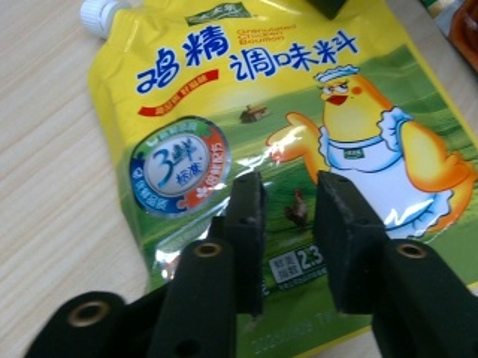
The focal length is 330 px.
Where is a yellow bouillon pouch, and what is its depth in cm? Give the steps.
Location: (244, 85)
Endpoints: (127, 217), (442, 88)
Span in the image = √((442 - 127)² + (217 - 88)²) = 340 px
Real span ≈ 13.7 cm
Distance from the camera = focal length · real span / span in the image = 330 · 13.7 / 340 = 13.3 cm
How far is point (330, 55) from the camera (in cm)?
14.3
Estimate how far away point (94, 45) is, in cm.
18.9
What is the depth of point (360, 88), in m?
0.130
